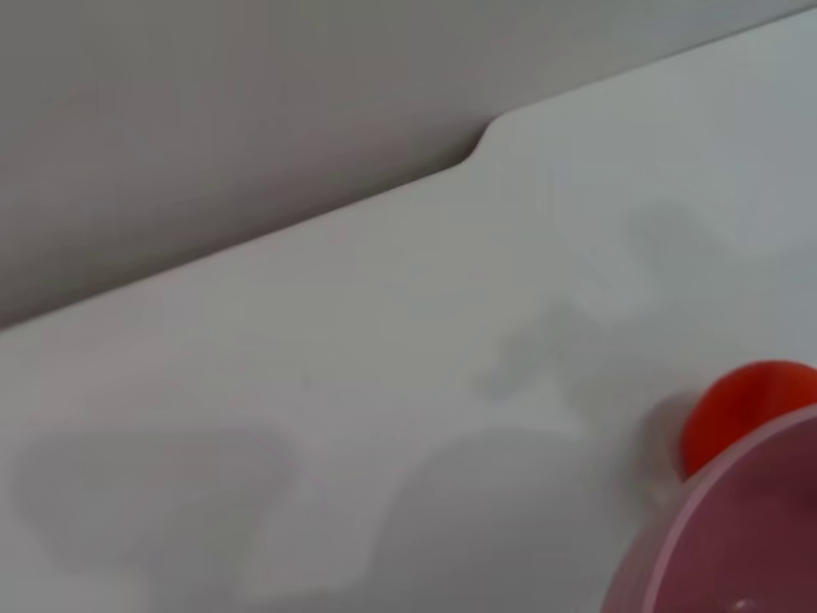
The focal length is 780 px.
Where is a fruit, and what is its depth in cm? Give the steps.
Position in the image: (747, 411)
Edges: (681, 441), (809, 366)
Size in the image = √((809 − 681)² + (441 − 366)²) = 148 px
Real size ≈ 6.3 cm
Depth = focal length × real size ÷ size in the image = 780 × 6.3 ÷ 148 = 33.2 cm
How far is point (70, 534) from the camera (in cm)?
29.2
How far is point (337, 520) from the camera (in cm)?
31.4
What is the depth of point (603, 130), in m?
0.485
